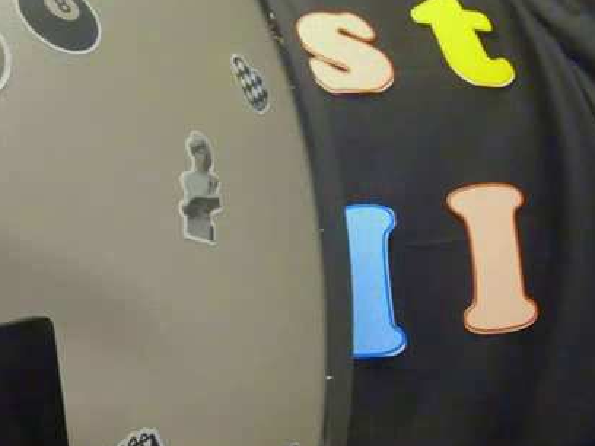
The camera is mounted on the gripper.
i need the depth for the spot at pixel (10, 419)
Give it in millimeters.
Roughly 81 mm.
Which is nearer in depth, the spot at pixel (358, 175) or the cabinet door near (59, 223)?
The cabinet door near (59, 223) sits closer.
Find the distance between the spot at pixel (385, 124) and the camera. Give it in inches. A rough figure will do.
The spot at pixel (385, 124) sits about 34 in away.
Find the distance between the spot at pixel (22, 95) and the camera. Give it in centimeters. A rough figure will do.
Estimated at 14 cm.
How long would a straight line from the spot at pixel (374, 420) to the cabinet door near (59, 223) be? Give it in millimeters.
It comes to 795 mm.
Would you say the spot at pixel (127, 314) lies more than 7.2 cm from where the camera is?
Yep
